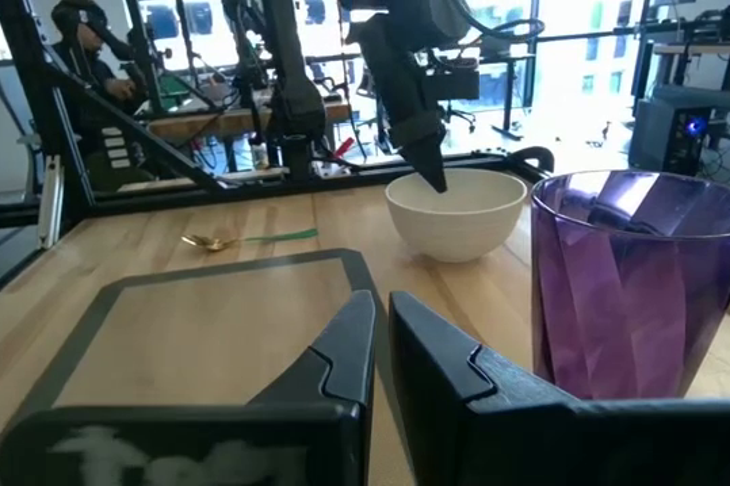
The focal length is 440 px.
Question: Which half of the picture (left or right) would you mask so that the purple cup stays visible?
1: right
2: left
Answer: 2

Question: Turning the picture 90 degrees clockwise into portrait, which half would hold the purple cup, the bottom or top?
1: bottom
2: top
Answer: 1

